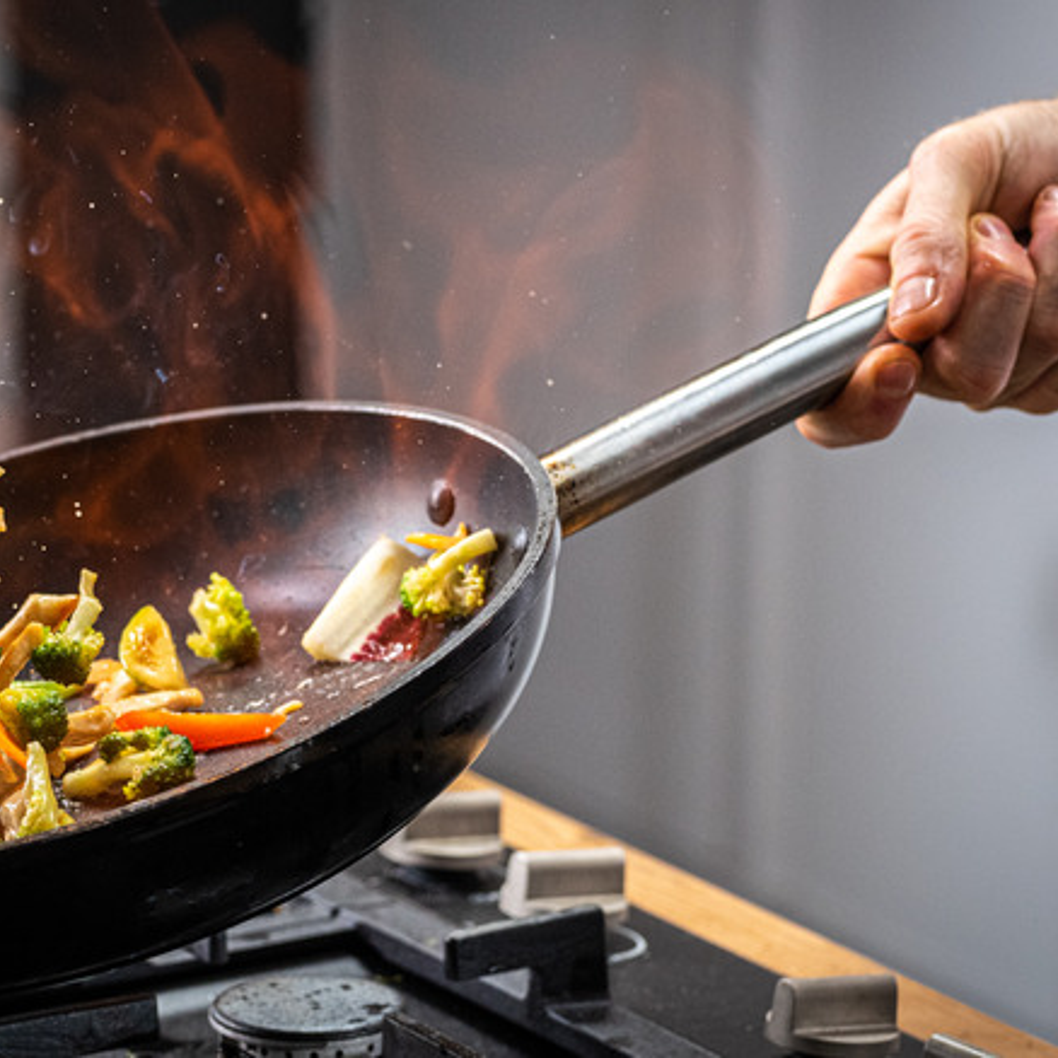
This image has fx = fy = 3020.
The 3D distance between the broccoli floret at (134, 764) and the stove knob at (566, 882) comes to 20.3 cm.
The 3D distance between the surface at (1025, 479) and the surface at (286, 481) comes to 46.5 cm.
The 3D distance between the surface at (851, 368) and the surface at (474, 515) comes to 12.5 cm.
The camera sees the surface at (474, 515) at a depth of 88.3 cm.
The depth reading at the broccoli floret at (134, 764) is 79.7 cm.
